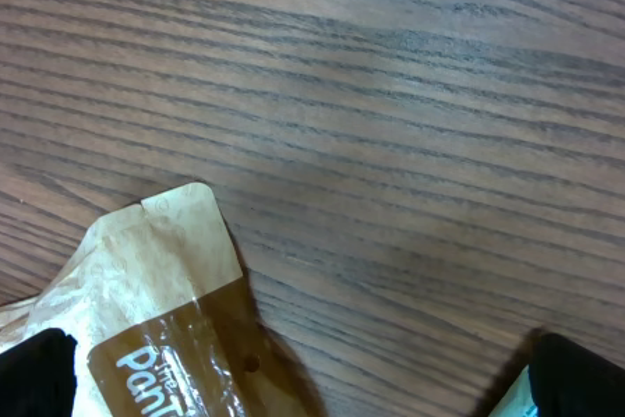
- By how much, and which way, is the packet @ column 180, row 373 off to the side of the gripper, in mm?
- That's 50 mm left.
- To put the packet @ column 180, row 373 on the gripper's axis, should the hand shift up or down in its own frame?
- The gripper should go down.
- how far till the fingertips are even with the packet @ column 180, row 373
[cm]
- Close to 5.3 cm.
